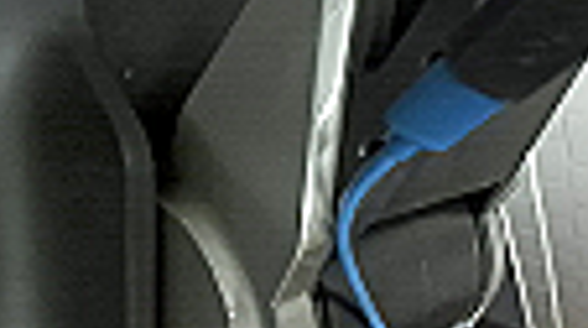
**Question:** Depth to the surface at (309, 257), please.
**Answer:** ~0.14m

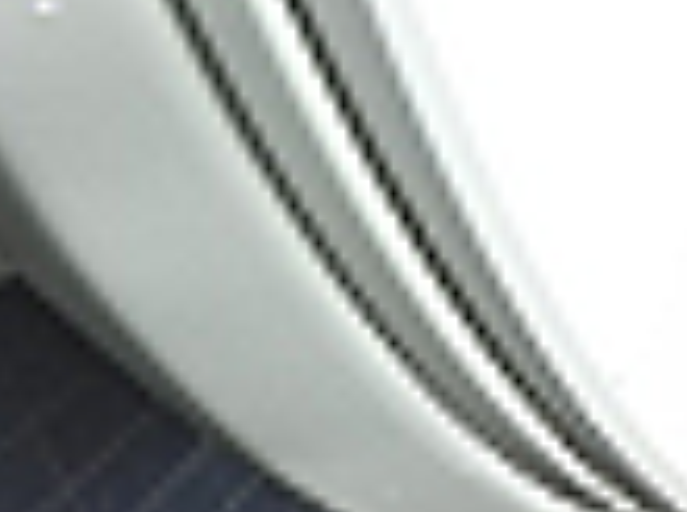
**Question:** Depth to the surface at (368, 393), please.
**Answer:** ~0.24m

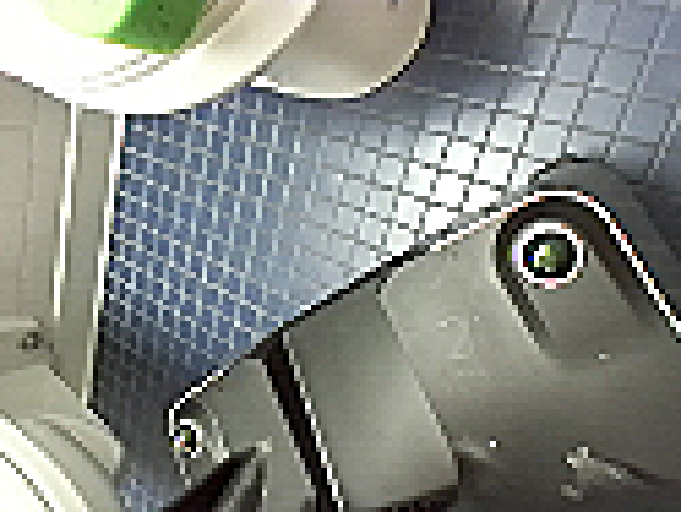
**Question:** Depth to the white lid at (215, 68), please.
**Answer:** ~0.42m

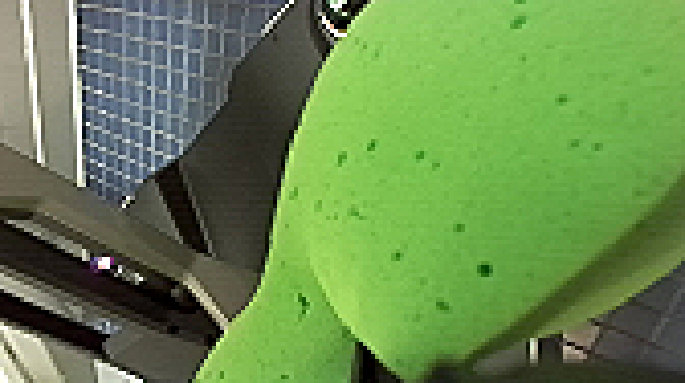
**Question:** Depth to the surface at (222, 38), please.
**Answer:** ~0.73m

